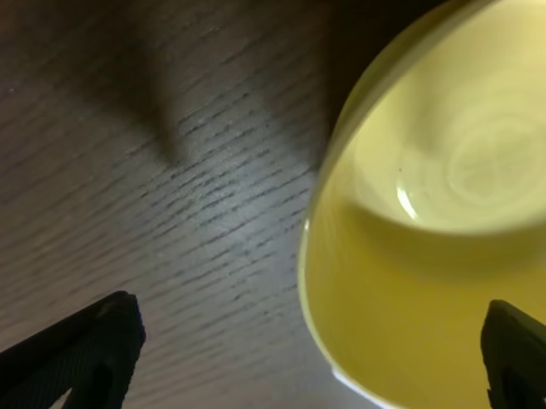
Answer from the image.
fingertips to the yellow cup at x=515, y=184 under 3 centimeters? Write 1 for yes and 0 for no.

0

